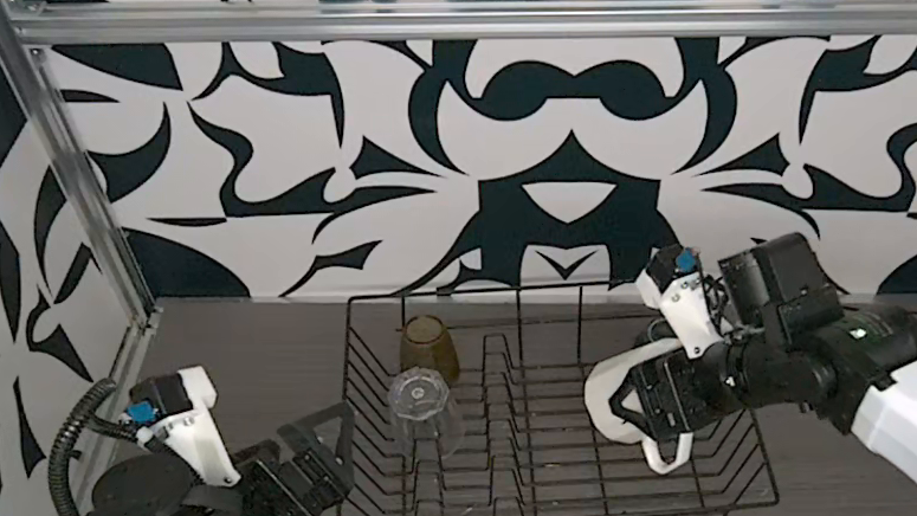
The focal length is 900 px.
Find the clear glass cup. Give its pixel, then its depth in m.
(421, 399), 0.985 m
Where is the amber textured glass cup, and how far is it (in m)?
(426, 344), 1.058 m
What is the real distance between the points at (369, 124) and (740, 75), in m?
0.438
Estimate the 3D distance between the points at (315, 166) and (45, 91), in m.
0.304
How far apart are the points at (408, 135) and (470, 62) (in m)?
0.122
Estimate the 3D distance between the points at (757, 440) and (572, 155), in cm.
42.2
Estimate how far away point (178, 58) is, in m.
1.006
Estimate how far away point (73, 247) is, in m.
1.144
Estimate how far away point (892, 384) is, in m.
0.554
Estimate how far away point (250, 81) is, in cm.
102.3
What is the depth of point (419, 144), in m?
1.097
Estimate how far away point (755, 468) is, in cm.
93.9
